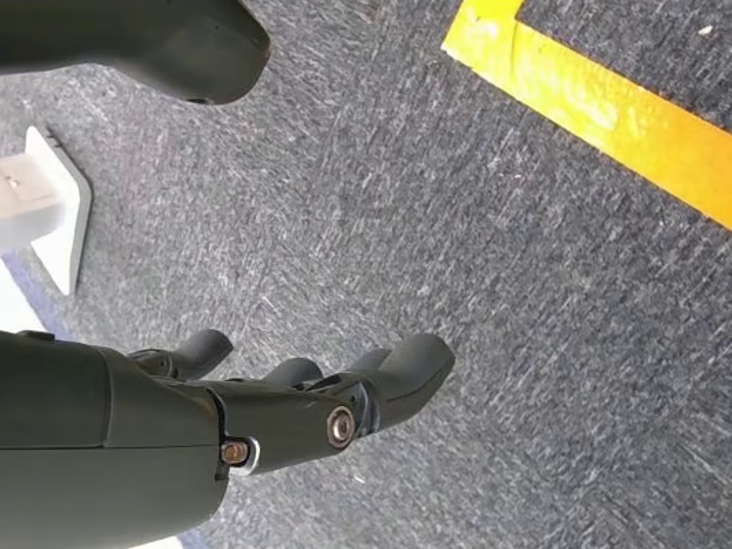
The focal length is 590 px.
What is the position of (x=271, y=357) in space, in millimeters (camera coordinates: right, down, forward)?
(-141, 122, 864)

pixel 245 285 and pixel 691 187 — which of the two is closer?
pixel 691 187

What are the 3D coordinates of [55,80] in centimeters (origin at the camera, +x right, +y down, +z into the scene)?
(-60.0, -37.8, 108.6)

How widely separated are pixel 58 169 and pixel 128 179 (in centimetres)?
20.2

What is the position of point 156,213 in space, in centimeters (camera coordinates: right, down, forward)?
(-35.6, -10.3, 97.1)

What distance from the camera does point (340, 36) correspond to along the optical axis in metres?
0.68

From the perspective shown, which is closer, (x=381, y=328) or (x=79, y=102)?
(x=381, y=328)

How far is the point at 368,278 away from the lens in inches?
28.68

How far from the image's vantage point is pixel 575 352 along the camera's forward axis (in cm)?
59.8

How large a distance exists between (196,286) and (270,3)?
44.2 cm

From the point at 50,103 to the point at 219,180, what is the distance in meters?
0.53

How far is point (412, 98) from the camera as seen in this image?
64.7 centimetres

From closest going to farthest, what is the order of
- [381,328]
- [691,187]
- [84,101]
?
[691,187] < [381,328] < [84,101]

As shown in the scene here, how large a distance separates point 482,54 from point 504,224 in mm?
165

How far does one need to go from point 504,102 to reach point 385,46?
150mm

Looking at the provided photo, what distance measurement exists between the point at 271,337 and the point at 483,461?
0.34 meters

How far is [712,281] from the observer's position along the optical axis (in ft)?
1.71

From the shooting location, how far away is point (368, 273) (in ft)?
2.39

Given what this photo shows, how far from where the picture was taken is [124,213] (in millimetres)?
1028

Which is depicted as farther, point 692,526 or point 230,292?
point 230,292

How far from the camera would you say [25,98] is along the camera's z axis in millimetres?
1179

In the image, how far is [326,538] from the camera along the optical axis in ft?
2.86

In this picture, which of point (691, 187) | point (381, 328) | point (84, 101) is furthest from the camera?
point (84, 101)
